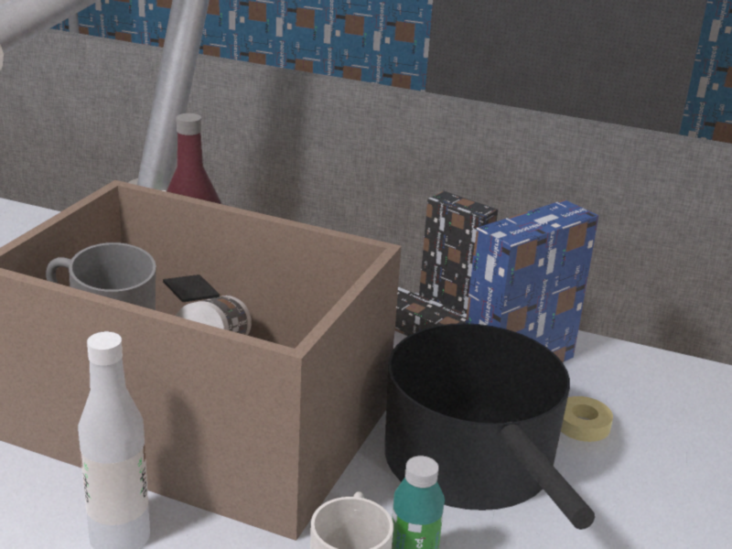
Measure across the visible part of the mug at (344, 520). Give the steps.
Actual size ≈ 7.4 cm
Edges: (311, 520), (391, 520)
Size in the image = 391 − 311 = 80 px
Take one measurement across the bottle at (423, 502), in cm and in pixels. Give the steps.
Actual size ≈ 4.7 cm
Edges: (393, 502), (444, 502)
Size in the image = 444 − 393 = 51 px
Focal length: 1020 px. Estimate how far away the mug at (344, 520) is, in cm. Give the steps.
Depth = focal length × actual size ÷ size in the image = 1020 × 7.4 ÷ 80 = 94.3 cm
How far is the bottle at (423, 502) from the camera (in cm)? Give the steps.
Depth = focal length × actual size ÷ size in the image = 1020 × 4.7 ÷ 51 = 94.0 cm
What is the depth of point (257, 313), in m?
1.250
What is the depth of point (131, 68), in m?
1.761
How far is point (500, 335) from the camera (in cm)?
120.5
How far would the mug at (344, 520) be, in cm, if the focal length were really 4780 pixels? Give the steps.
Depth = focal length × actual size ÷ size in the image = 4780 × 7.4 ÷ 80 = 442.1 cm
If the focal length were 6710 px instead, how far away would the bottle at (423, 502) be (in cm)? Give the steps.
Depth = focal length × actual size ÷ size in the image = 6710 × 4.7 ÷ 51 = 618.4 cm
